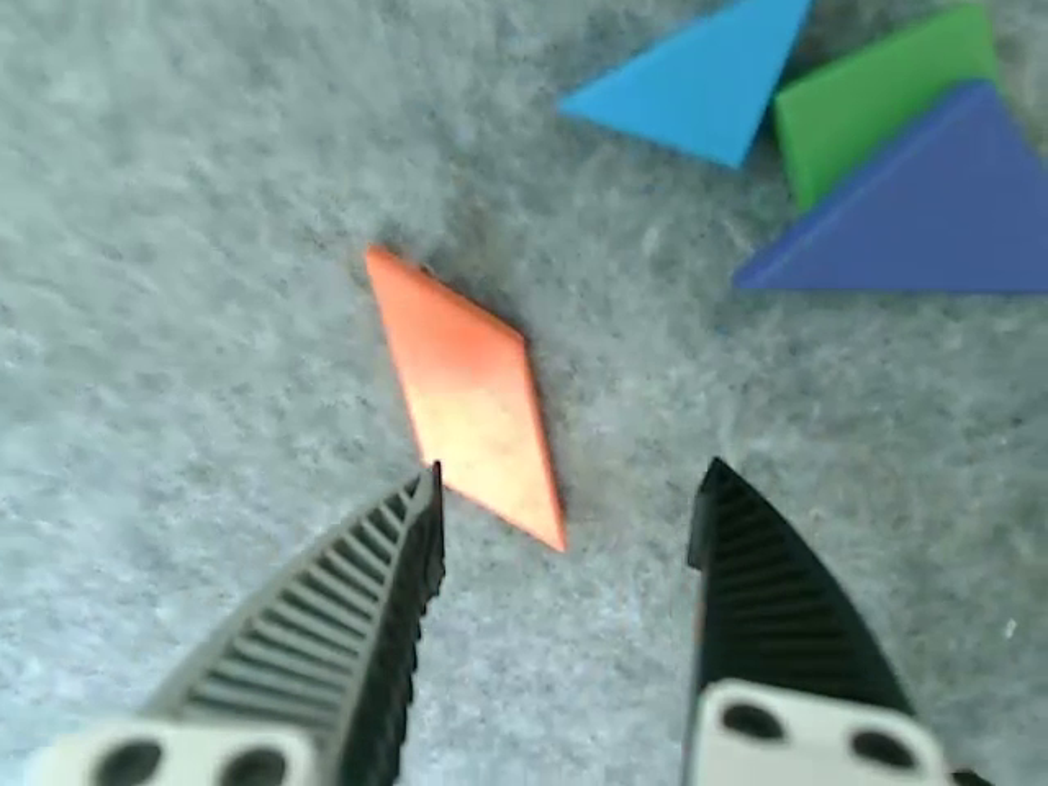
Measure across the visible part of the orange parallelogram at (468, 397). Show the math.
Real size ≈ 2.7 cm
Edges: (407, 414), (532, 380)
Size in pixels = √((532 − 407)² + (414 − 380)²) = 130 px
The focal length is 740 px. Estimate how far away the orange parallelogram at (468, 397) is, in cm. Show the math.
Distance from the camera = focal length × real size / size in pixels = 740 × 2.7 / 130 = 15.4 cm
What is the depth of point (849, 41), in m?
0.13
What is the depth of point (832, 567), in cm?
16.8
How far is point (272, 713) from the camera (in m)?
0.08
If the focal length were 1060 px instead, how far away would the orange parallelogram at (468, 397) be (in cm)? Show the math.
Distance from the camera = focal length × real size / size in pixels = 1060 × 2.7 / 130 = 22.0 cm
